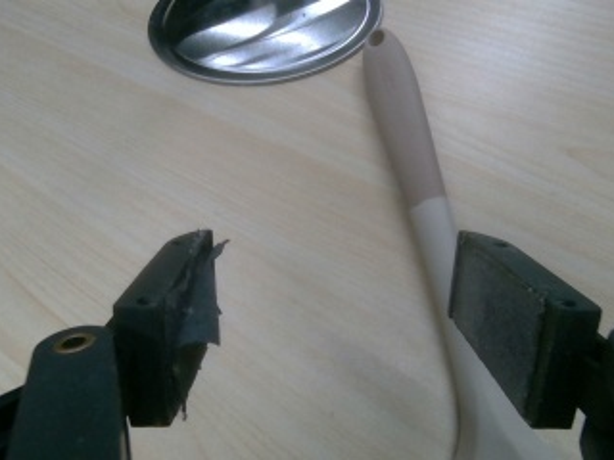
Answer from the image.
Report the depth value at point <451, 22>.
25.5 cm or so.
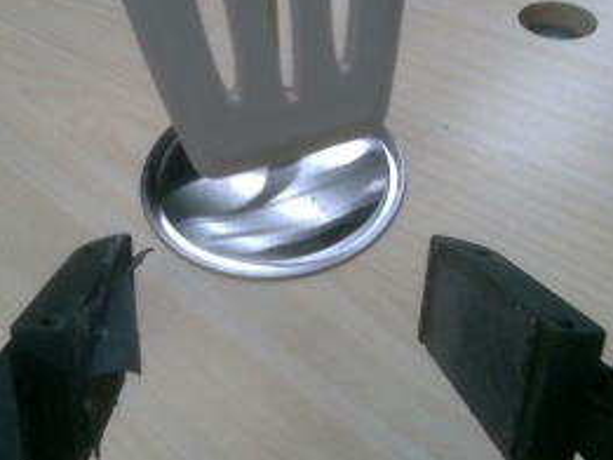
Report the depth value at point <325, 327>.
23.7 cm or so.
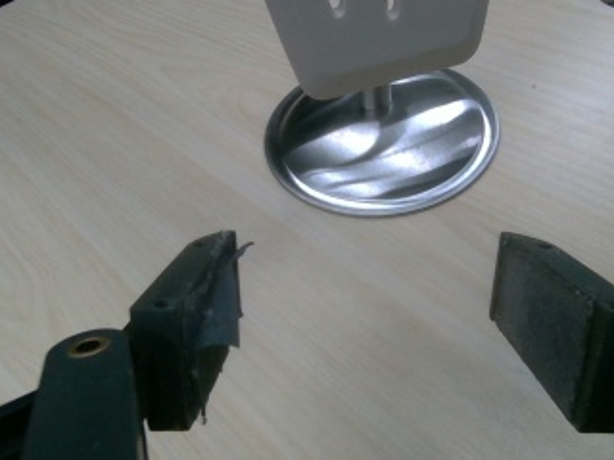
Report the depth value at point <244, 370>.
19.5 cm or so.
